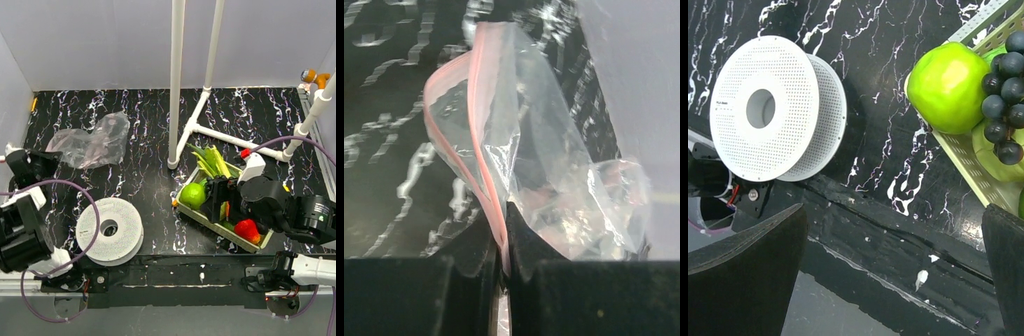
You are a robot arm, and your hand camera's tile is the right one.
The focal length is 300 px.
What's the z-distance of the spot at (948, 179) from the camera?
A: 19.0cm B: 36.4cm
B: 36.4cm
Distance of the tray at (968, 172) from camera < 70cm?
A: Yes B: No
A: Yes
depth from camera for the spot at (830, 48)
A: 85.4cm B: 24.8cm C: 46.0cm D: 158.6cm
C: 46.0cm
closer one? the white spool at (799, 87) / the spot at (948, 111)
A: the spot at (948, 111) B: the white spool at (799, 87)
A: the spot at (948, 111)
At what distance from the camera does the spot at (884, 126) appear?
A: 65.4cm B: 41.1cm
B: 41.1cm
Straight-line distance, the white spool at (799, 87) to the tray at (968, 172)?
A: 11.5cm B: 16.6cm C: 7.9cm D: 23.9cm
D: 23.9cm
